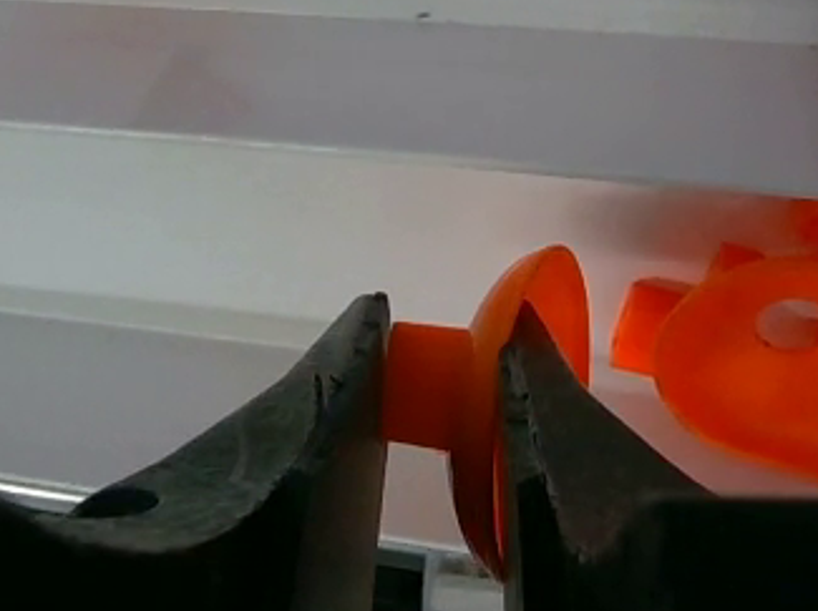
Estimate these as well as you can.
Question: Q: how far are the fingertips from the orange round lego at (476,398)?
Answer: 2.4 cm

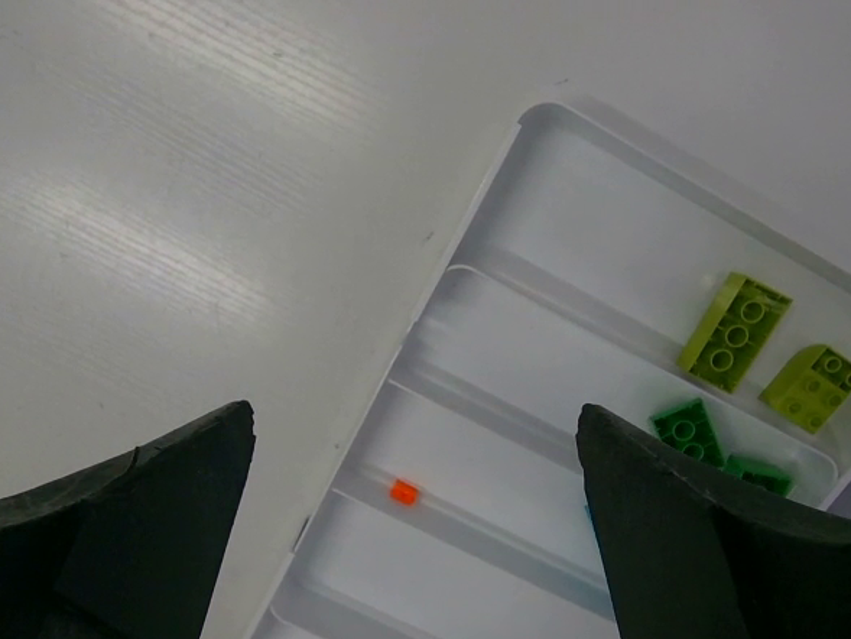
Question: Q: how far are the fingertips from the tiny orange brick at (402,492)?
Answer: 24.0 cm

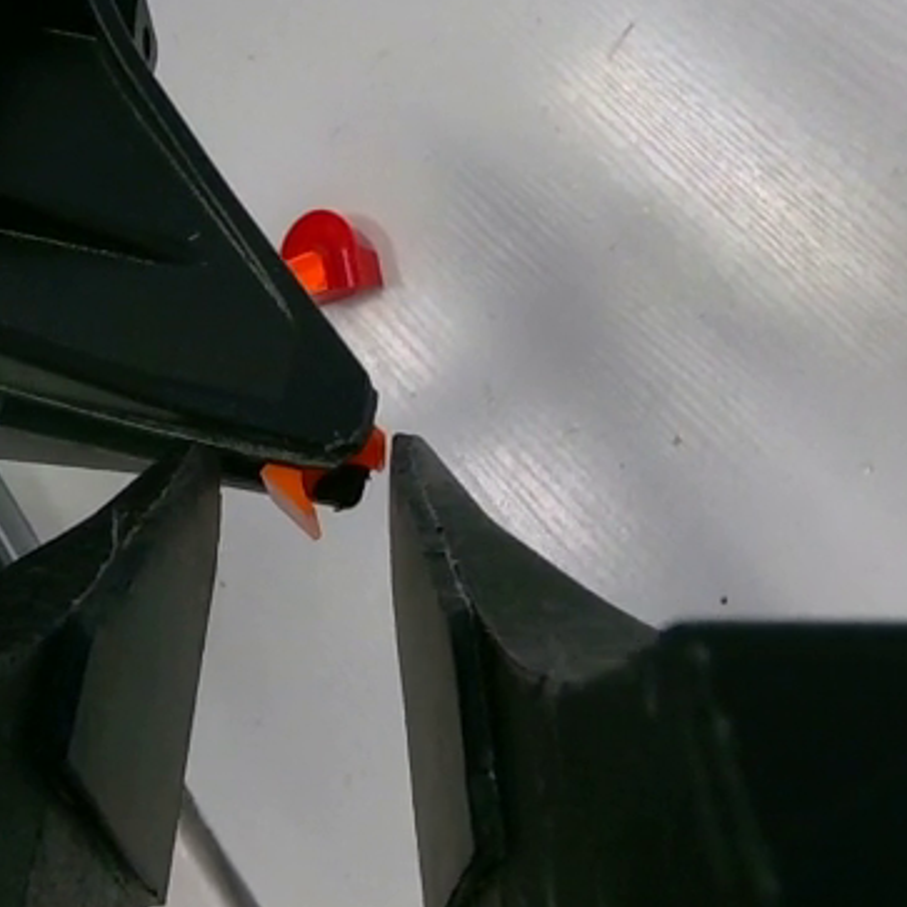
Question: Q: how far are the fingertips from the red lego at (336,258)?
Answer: 28.3 cm

